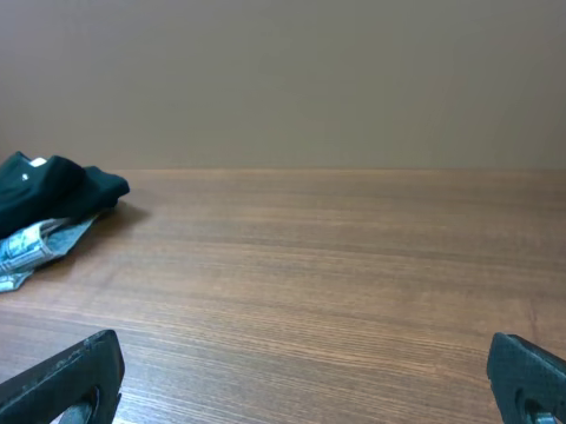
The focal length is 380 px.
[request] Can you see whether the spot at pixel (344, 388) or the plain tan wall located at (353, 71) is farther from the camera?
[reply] The plain tan wall located at (353, 71).
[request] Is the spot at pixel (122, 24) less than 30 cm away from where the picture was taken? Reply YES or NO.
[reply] NO.
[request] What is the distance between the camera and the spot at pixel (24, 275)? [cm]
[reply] About 48.5 cm.
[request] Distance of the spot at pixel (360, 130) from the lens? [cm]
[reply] About 59.1 cm.
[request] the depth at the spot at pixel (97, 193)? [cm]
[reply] About 54.9 cm.
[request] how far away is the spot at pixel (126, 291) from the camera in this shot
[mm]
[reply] About 434 mm.
